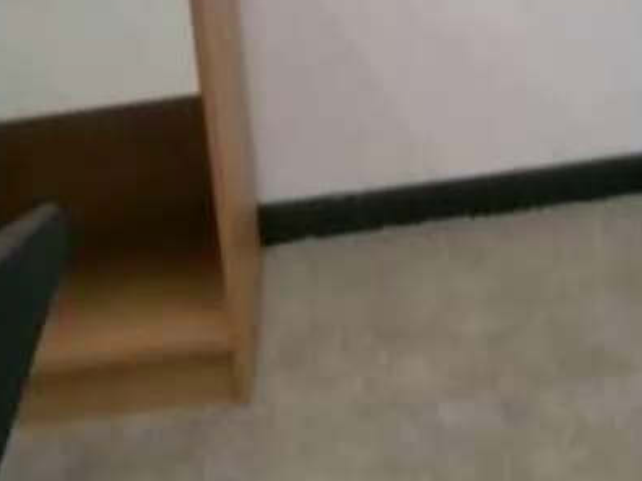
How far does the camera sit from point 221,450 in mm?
833

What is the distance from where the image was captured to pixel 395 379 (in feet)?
2.935

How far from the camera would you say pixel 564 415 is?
818 mm

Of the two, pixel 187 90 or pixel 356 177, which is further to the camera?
pixel 356 177

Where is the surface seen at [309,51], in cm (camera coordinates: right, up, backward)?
(-1.5, 19.9, -110.3)

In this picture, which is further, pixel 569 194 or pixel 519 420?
pixel 569 194

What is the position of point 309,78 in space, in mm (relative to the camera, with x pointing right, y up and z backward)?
(-15, 171, -1115)

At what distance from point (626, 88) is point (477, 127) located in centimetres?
21.6

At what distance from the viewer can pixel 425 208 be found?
3.847ft

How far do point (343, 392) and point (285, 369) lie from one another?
0.082m

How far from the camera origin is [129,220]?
112.1 centimetres

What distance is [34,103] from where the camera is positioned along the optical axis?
2.546 ft

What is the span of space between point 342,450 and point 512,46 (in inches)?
20.80

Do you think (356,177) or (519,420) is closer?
(519,420)

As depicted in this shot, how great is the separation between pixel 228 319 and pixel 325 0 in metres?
0.387

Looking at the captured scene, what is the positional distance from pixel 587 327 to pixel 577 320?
1.6cm

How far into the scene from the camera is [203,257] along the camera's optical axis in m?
1.014

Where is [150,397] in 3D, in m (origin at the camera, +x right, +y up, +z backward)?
(-0.191, -0.131, -0.898)

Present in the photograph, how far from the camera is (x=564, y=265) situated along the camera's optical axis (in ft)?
3.430

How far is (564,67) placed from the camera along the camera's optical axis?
1117mm

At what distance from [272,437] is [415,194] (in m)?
0.429
